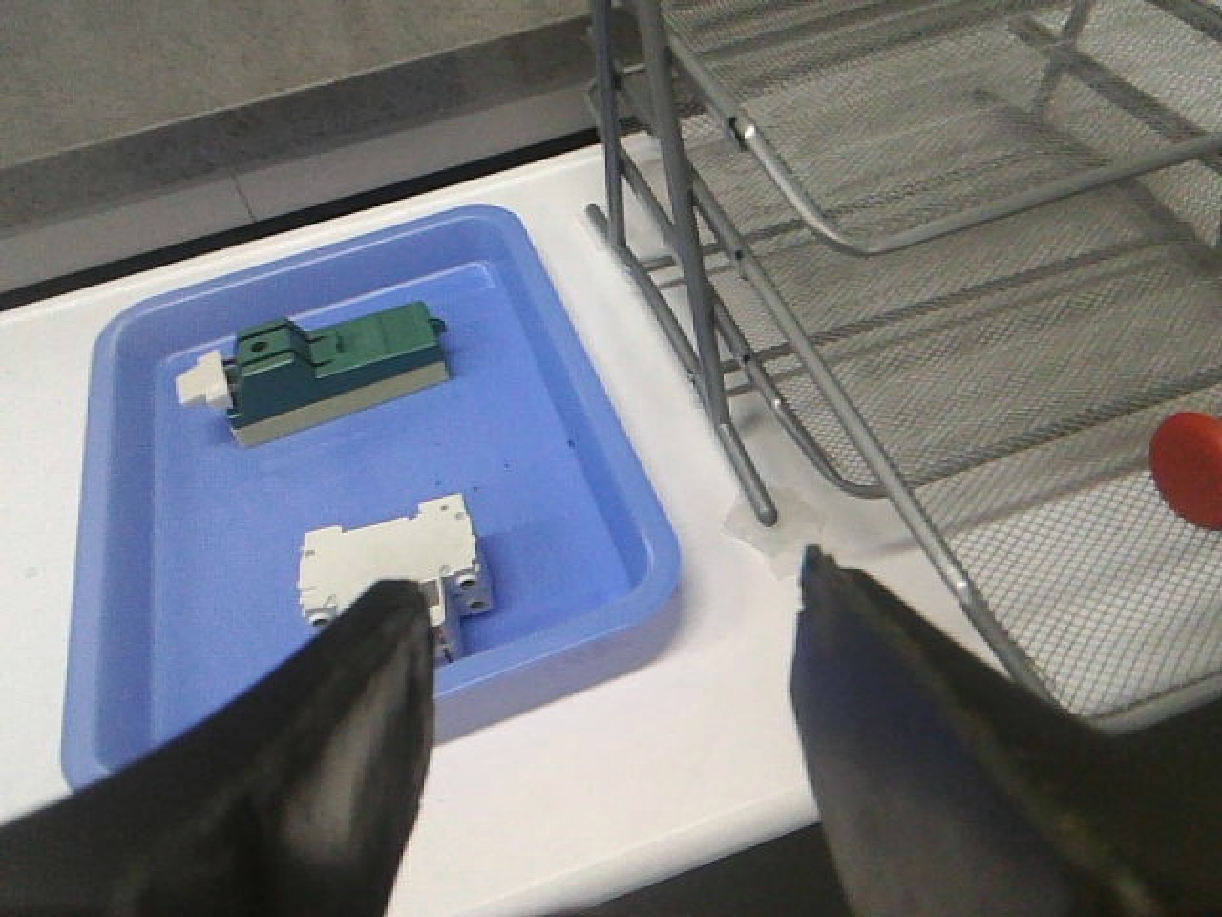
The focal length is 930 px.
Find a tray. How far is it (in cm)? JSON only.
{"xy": [197, 520], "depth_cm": 48.7}
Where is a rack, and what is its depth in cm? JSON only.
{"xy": [961, 319], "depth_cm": 48.3}
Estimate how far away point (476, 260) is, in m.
0.607
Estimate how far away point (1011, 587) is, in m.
0.410
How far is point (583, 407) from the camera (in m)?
0.471
